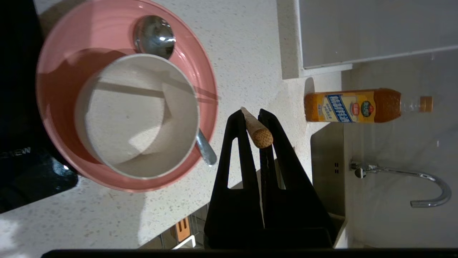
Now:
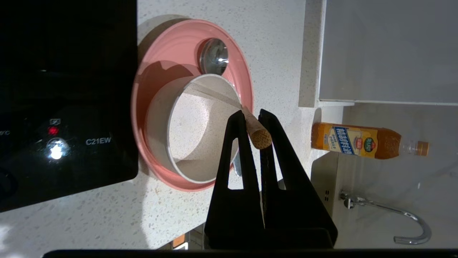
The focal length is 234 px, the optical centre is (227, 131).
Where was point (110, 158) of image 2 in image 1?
[36, 169]
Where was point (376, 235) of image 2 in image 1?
[393, 201]
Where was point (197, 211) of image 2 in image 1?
[171, 208]
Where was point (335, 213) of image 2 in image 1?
[348, 185]
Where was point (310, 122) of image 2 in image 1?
[301, 93]
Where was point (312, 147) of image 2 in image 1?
[307, 120]
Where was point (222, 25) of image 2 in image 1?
out of view
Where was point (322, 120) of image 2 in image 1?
[316, 90]
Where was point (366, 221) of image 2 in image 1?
[381, 188]
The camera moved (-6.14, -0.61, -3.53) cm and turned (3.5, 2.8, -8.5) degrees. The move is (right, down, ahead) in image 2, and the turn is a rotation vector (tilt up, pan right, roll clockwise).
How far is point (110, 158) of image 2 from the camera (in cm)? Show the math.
Same point in image 1: (36, 169)
Lens distortion: small
Without the rotation = (36, 169) rotated by (-3.5, -2.8, 8.5) degrees = (10, 155)
Disparity in x = 10 - 110 = -100 px
Pixels from centre = 10 - 227 = -217 px
Depth = (focal length * move right - pixels from centre * move ahead) / disparity = (234 * (-6.14) - (-217) * (-3.53)) / (-100) = (-1436.76 - 766.01) / (-100) = -2202.77 / (-100) = 22.0 cm
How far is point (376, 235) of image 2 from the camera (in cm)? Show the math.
Same point in image 1: (393, 201)
Lens distortion: small
Without the rotation = (393, 201) rotated by (-3.5, -2.8, 8.5) degrees = (367, 237)
Disparity in x = 367 - 376 = -9 px, too small to triangulate
Depth by eye: about 104.7 cm
